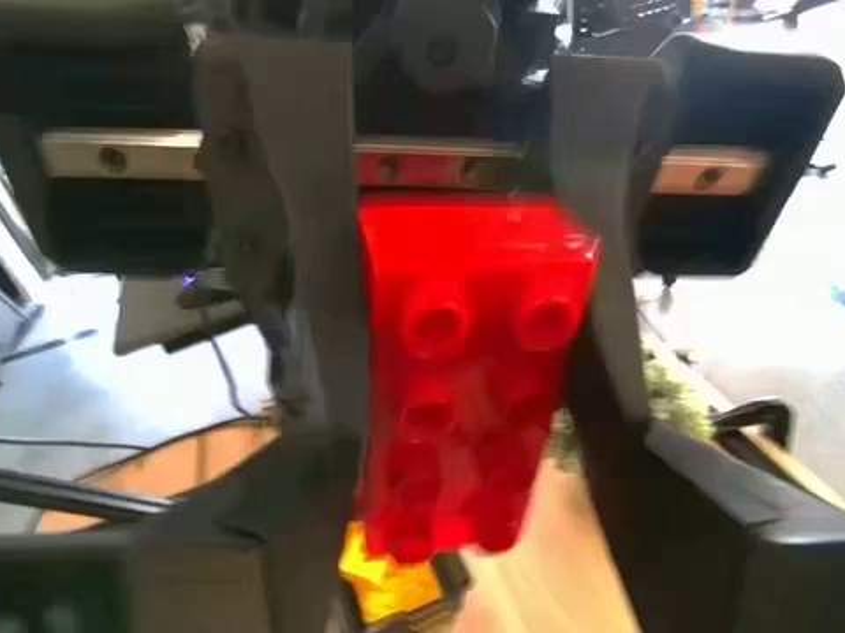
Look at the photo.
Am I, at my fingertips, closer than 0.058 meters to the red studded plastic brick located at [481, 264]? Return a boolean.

true

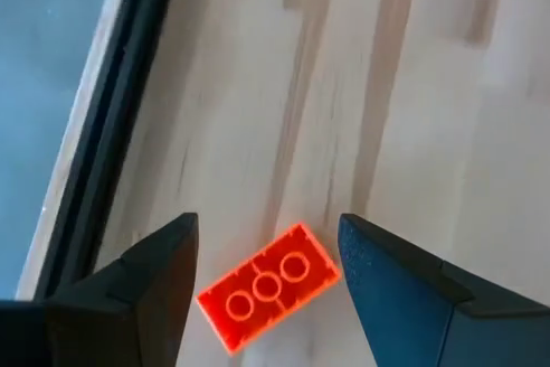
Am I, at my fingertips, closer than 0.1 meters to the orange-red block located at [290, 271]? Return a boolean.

true

